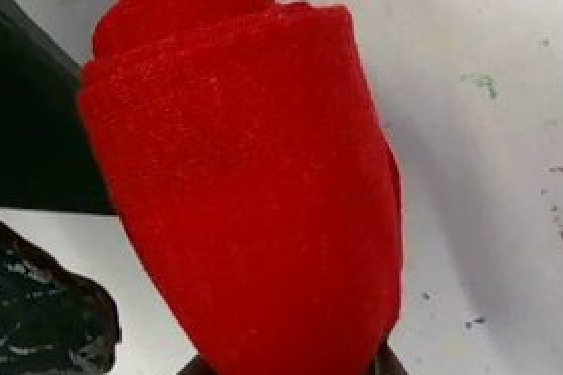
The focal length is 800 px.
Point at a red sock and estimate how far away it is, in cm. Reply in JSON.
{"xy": [225, 104], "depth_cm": 10.4}
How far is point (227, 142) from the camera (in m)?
0.105
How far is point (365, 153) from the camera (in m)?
0.116
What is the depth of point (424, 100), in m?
0.215
